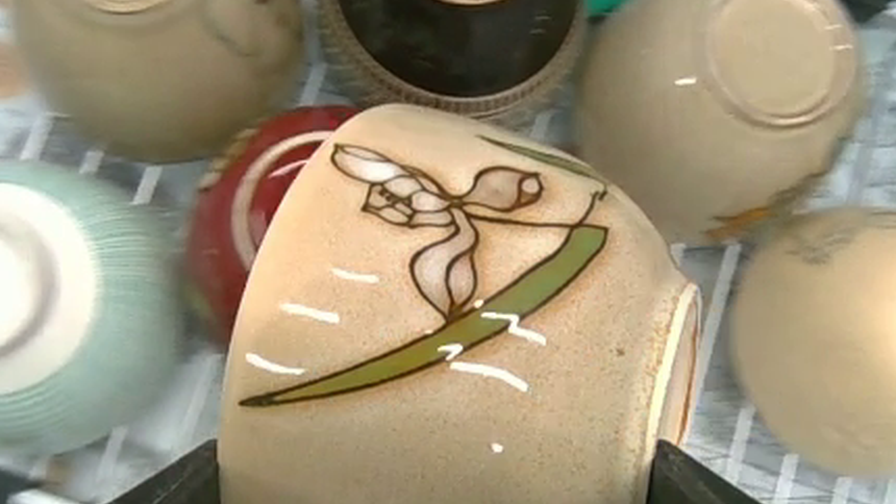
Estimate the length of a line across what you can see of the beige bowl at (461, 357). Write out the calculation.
Physical size ≈ 6.9 cm
Edges: (233, 332), (651, 455)
Size in the image = √((651 - 233)² + (455 - 332)²) = 436 px
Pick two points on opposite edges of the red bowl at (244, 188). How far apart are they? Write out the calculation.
Physical size ≈ 7.7 cm
Edges: (191, 303), (300, 109)
Size in the image = √((300 - 191)² + (303 - 109)²) = 223 px
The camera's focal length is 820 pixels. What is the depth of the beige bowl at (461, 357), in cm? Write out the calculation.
Distance from the camera = focal length · physical size / size in the image = 820 · 6.9 / 436 = 13.0 cm
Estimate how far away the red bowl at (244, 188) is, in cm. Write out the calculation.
Distance from the camera = focal length · physical size / size in the image = 820 · 7.7 / 223 = 28.3 cm
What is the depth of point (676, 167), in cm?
30.5
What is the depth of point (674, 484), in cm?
12.3
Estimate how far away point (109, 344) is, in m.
0.277
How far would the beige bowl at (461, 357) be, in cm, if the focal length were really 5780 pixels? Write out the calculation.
Distance from the camera = focal length · physical size / size in the image = 5780 · 6.9 / 436 = 91.5 cm
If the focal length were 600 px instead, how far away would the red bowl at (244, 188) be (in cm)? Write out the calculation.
Distance from the camera = focal length · physical size / size in the image = 600 · 7.7 / 223 = 20.7 cm
